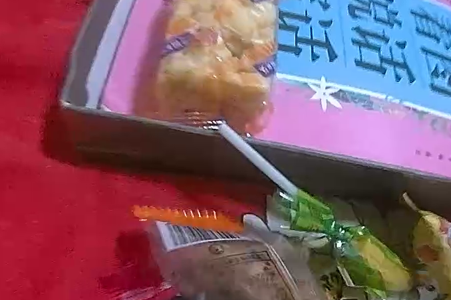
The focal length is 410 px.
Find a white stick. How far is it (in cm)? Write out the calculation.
Location: (227, 130)
Opposite edges: (217, 123), (295, 194)
Size in pixels = √((295 − 217)² + (194 − 123)²) = 105 px
Physical size ≈ 3.6 cm
Distance = focal length × physical size / size in pixels = 410 × 3.6 / 105 = 14.1 cm
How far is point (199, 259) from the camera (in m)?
0.121
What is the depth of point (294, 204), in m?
0.142
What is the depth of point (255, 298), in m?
0.118
